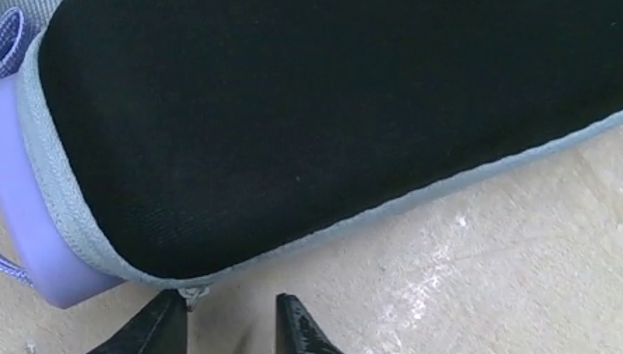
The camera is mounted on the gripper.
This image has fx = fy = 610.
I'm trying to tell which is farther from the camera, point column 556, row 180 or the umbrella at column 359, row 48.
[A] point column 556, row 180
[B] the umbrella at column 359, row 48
A
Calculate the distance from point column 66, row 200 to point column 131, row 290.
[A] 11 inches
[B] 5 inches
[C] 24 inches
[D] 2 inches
D
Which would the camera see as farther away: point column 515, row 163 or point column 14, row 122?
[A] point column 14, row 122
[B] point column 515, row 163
B
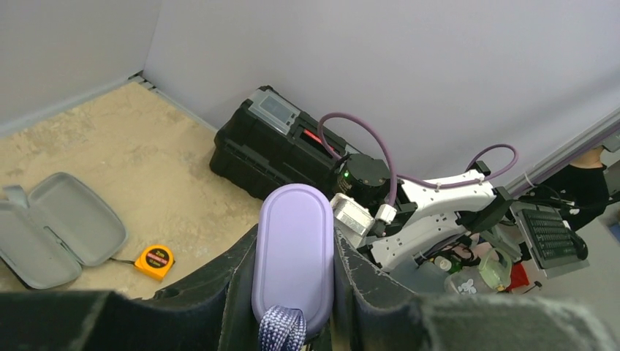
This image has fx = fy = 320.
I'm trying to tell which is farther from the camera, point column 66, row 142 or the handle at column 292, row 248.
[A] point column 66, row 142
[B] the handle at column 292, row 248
A
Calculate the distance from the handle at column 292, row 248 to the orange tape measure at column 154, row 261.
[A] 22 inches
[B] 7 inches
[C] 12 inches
A
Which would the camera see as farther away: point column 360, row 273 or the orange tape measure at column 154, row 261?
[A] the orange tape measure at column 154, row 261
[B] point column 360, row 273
A
